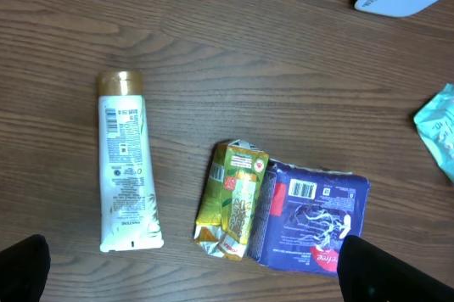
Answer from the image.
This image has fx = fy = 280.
Projected onto the approach axis, the distance from the fingertips to the purple Carefree pack comes to 0.190 m.
